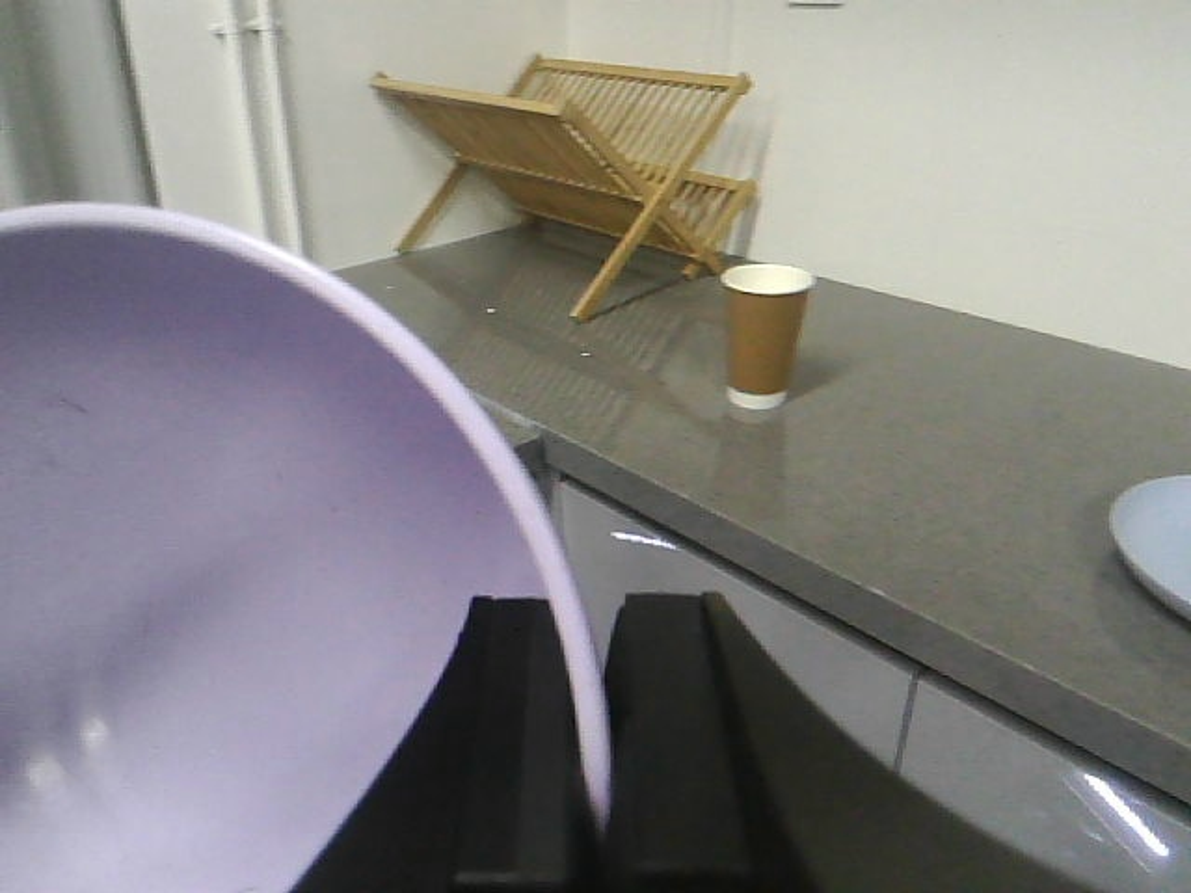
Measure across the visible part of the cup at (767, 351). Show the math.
Physical span ≈ 15.0 cm
Opposite edges: (767, 265), (767, 408)
Span in pixels = 408 - 265 = 143 px
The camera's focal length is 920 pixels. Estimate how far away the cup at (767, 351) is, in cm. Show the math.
Depth = focal length × physical span / span in pixels = 920 × 15.0 / 143 = 96.5 cm
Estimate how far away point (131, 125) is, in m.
1.168
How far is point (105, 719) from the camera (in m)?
0.163
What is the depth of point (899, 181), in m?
1.216
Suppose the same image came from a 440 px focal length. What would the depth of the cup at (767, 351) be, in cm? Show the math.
Depth = focal length × physical span / span in pixels = 440 × 15.0 / 143 = 46.2 cm
